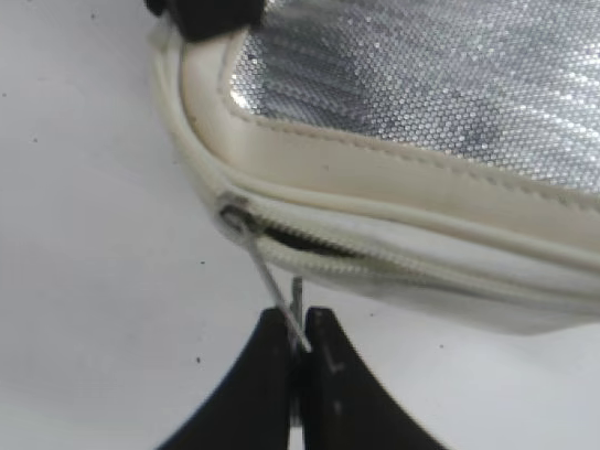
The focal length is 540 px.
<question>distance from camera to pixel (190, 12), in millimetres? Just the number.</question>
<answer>113</answer>
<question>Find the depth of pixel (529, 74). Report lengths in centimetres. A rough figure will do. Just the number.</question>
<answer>12</answer>
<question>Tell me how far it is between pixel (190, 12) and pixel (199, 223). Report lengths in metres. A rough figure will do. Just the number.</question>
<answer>0.15</answer>
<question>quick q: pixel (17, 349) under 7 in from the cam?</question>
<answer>No.</answer>
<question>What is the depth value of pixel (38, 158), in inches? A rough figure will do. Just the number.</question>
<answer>10</answer>
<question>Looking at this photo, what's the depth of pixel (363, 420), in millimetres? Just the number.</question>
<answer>77</answer>
